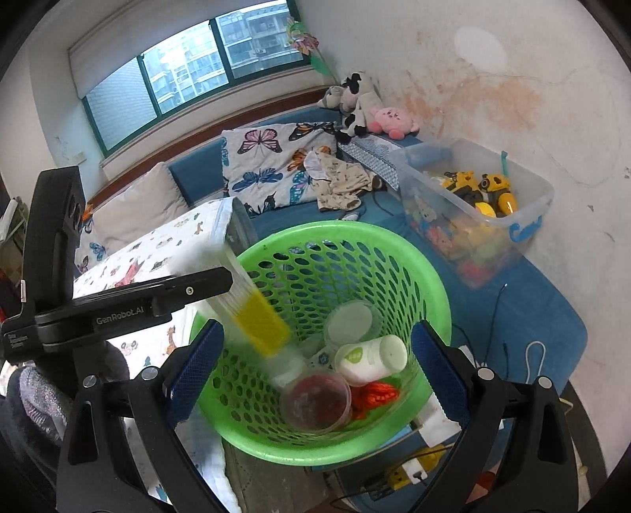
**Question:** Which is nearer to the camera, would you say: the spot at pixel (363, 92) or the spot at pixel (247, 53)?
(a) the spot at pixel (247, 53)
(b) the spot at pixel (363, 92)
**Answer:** (b) the spot at pixel (363, 92)

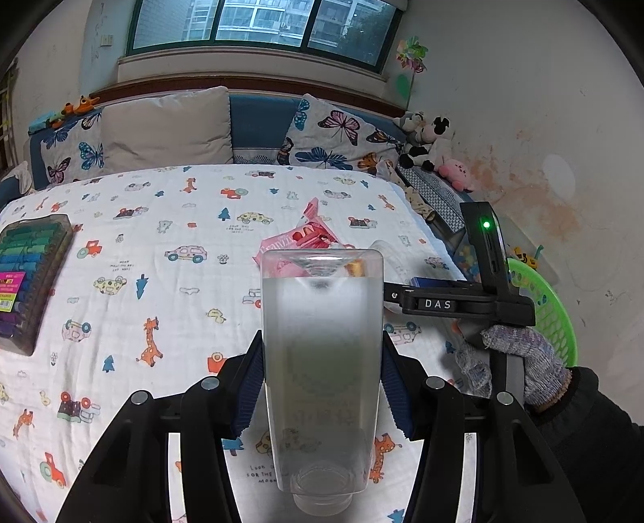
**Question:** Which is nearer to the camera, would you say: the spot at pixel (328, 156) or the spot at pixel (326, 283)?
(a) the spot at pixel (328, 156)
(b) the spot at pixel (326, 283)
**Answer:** (b) the spot at pixel (326, 283)

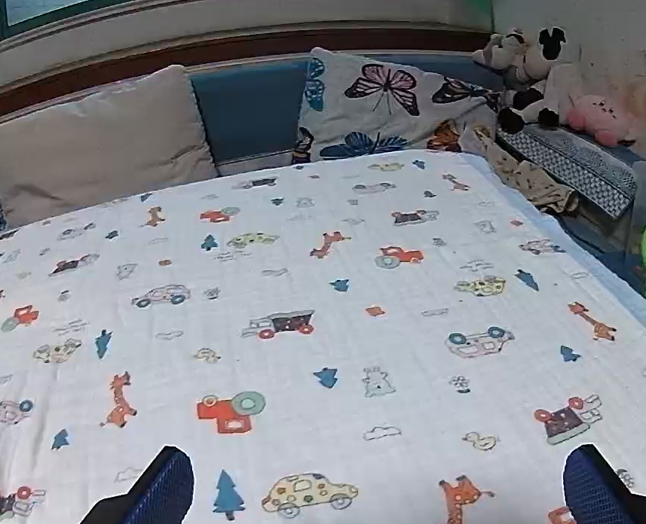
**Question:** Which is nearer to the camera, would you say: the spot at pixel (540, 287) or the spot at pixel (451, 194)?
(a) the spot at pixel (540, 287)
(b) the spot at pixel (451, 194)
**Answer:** (a) the spot at pixel (540, 287)

